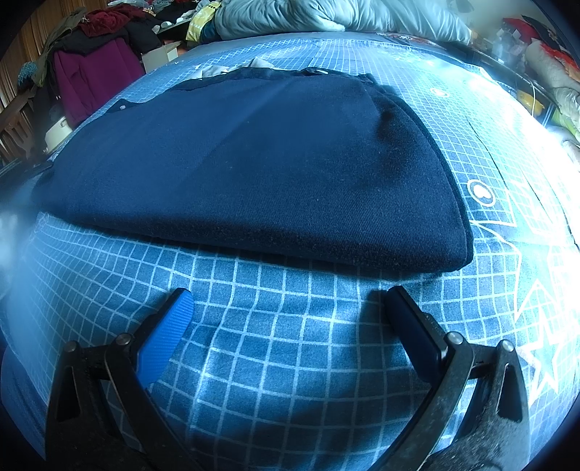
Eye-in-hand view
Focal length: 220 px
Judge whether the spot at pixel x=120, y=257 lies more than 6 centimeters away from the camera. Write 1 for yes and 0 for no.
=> 1
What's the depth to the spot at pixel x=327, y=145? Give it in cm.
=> 12.6
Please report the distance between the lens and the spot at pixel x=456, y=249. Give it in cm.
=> 8.6
